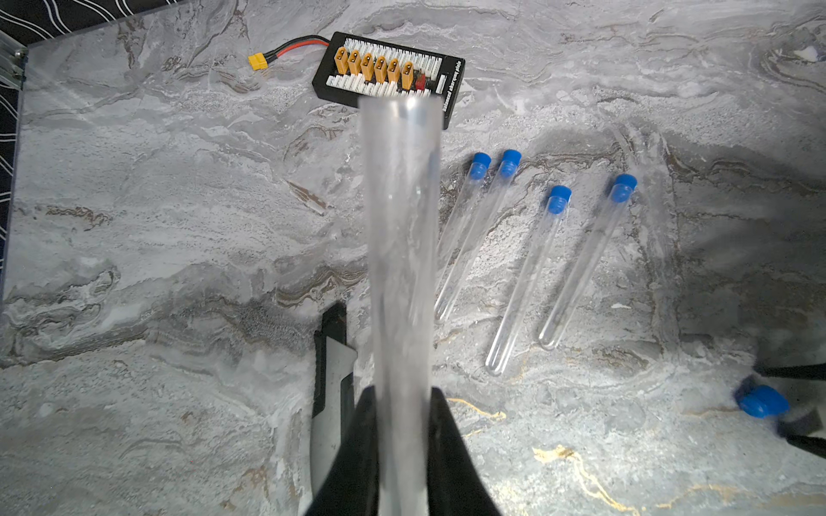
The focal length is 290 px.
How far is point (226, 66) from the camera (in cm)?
32.7
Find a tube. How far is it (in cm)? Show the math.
Location: (612, 212)
Opposite edges: (544, 347), (630, 175)
Size in pixels = sqrt((630 - 544)**2 + (347 - 175)**2) = 192 px
Real size ~ 15.8 cm
Distance from the camera = focal length * real size / size in pixels = 290 * 15.8 / 192 = 23.9 cm
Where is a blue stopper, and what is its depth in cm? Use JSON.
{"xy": [560, 192], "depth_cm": 24.8}
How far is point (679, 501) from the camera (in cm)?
19.7
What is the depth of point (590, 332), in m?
0.229
